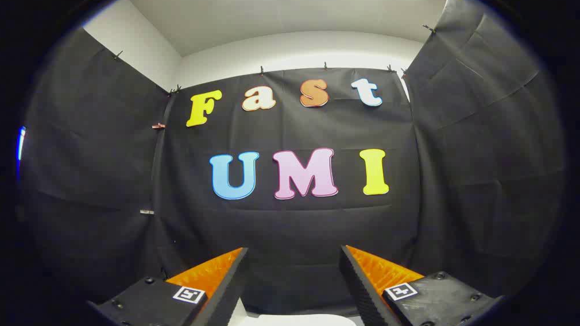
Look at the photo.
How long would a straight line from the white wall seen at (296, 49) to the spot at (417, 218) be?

About 270.8 centimetres, straight-line.

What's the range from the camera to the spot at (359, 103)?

Roughly 116.5 centimetres from the viewpoint.

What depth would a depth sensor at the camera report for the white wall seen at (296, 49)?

It's about 224.0 centimetres away.

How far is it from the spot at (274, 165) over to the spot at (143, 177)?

That's roughly 99.4 centimetres.

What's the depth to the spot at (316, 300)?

78.4 centimetres, roughly.

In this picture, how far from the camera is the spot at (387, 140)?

About 102.1 centimetres from the camera.

